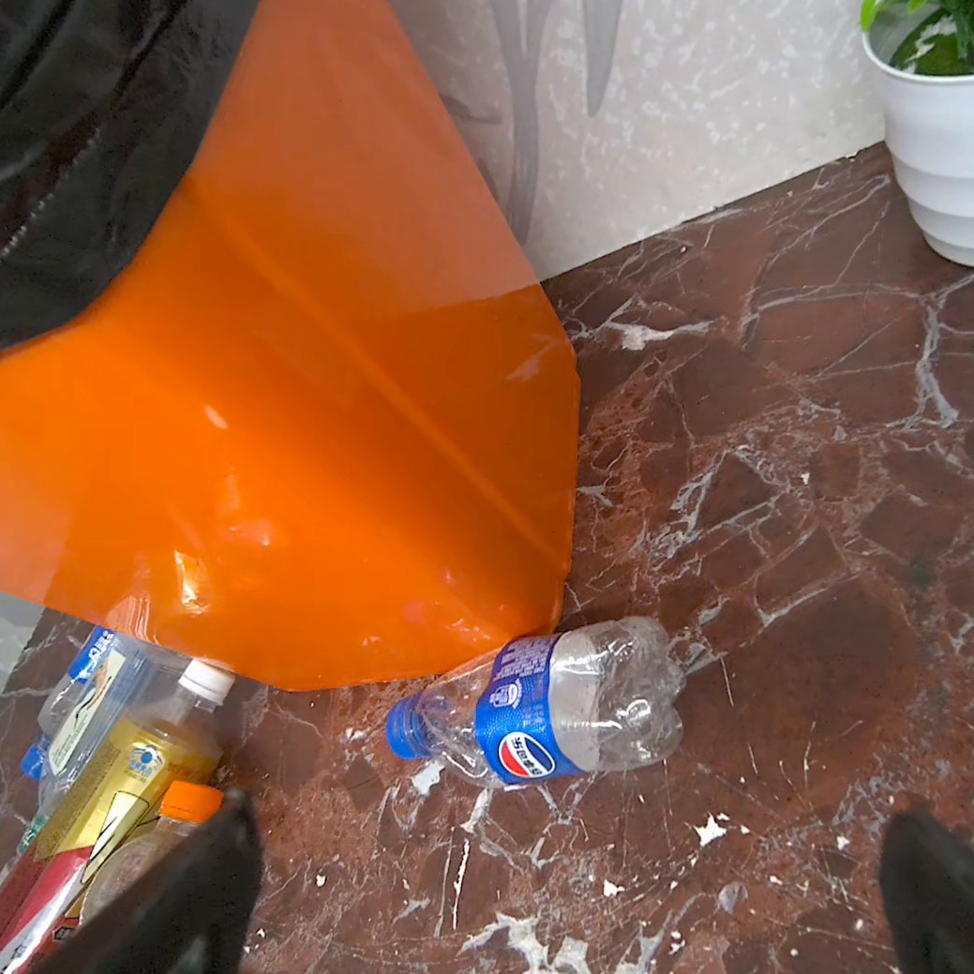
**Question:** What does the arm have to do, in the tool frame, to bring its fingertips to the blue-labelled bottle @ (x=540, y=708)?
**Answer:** 0.3 inches to the left, 4.9 inches down and 5.7 inches forward

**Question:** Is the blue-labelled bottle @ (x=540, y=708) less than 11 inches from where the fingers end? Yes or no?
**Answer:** yes

